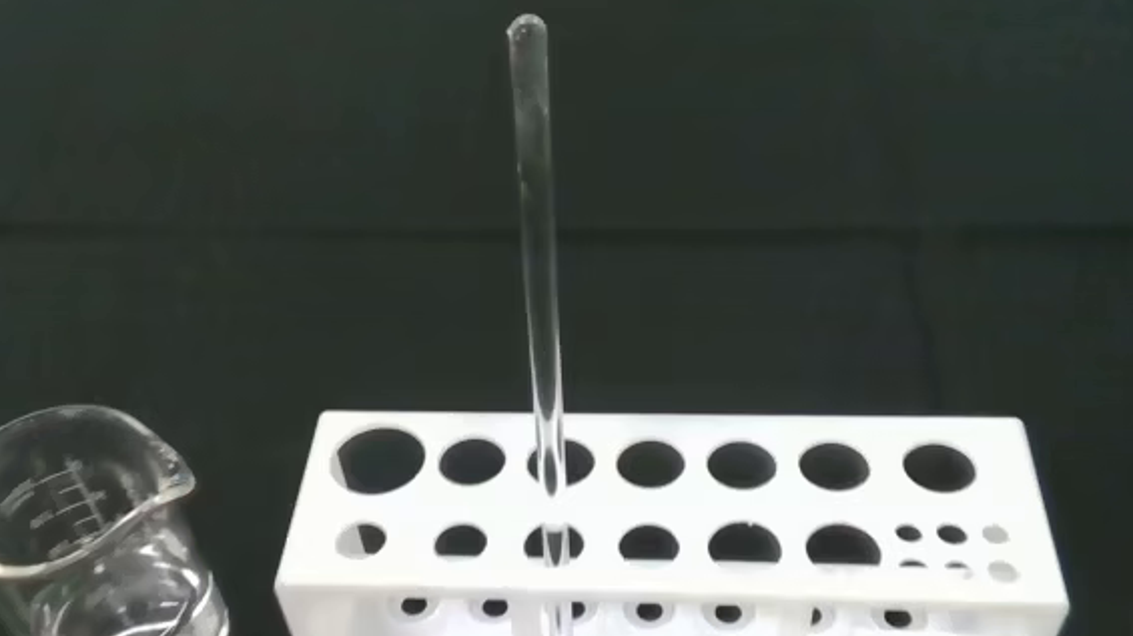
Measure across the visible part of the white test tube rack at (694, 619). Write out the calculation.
Physical size ≈ 22.5 cm
Edge pixels: (280, 603), (1056, 634)
Apparent size = sqrt((1056 - 280)^2 + (634 - 603)^2) = 777 px
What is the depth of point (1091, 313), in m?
0.544
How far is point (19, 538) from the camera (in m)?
0.416
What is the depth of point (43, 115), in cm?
69.7
